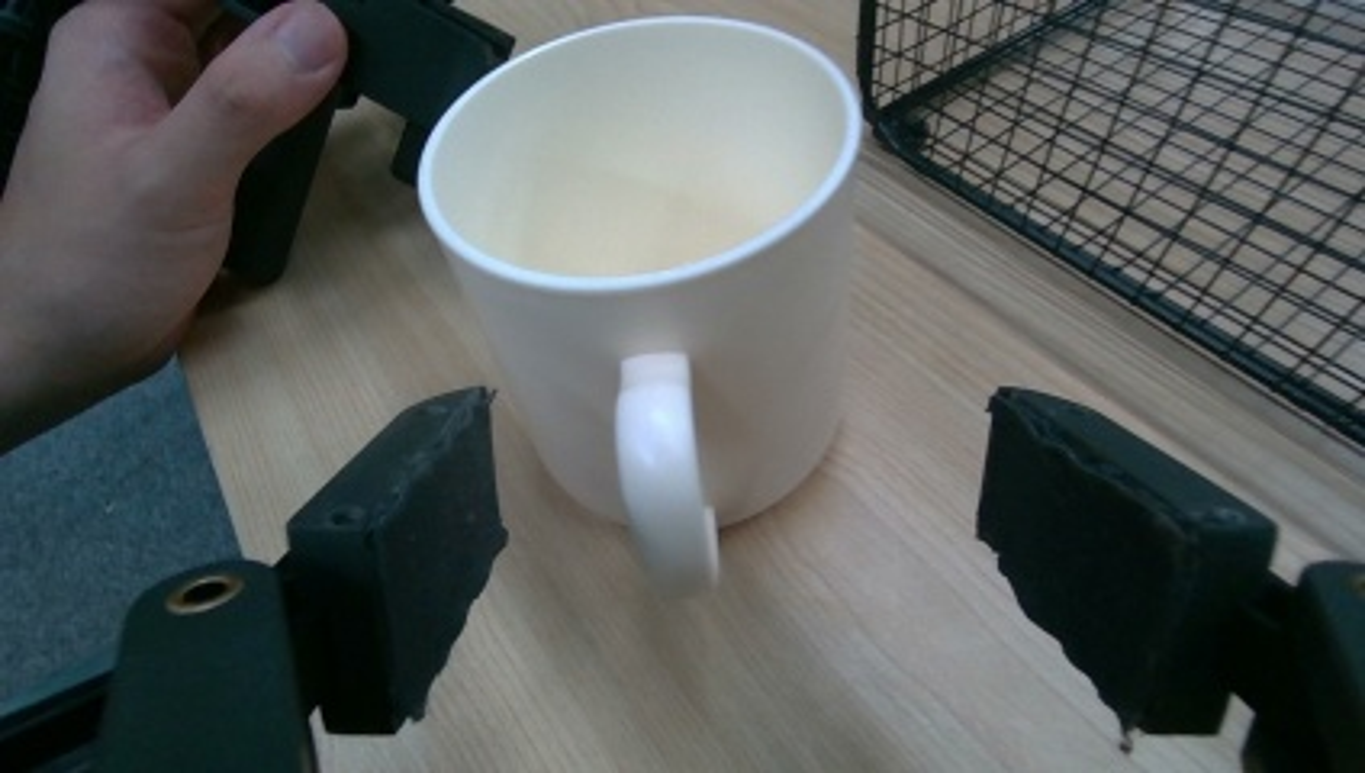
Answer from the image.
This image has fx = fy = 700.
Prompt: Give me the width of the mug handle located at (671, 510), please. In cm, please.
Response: about 1.1 cm

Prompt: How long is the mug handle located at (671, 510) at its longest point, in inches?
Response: about 1.5 in

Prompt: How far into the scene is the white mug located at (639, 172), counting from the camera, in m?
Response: about 0.172 m

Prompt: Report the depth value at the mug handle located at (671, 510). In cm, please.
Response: about 10.0 cm

